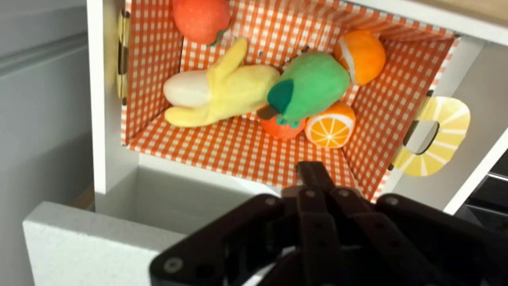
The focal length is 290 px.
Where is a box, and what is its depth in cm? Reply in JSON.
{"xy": [238, 159], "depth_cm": 32.1}
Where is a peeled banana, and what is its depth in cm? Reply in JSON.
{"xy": [242, 89], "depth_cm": 30.5}
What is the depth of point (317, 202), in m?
0.12
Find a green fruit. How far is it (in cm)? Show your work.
Pixel: (317, 81)
Opposite edges: (274, 109), (338, 63)
Size in pixels = √((338 - 274)² + (109 - 63)²) = 79 px
Real size ≈ 7.6 cm
Distance = focal length · real size / size in pixels = 290 · 7.6 / 79 = 27.9 cm
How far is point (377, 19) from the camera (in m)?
0.23
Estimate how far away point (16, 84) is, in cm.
33.9
